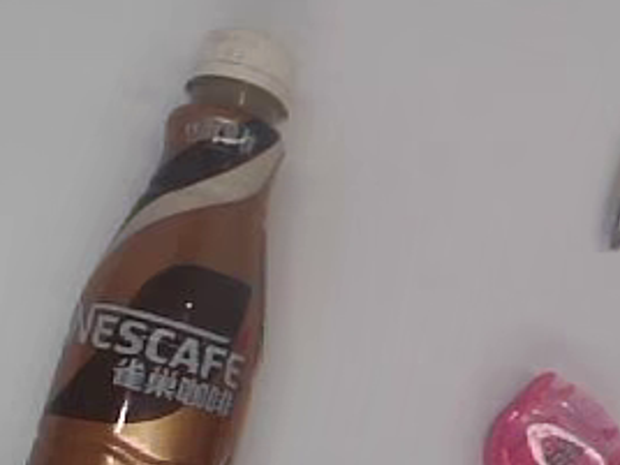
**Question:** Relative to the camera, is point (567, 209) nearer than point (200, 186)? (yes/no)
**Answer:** No.

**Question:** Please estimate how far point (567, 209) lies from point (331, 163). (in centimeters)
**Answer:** ~7.9 centimeters

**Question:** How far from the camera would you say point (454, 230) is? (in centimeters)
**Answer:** It's 37.7 centimeters away.

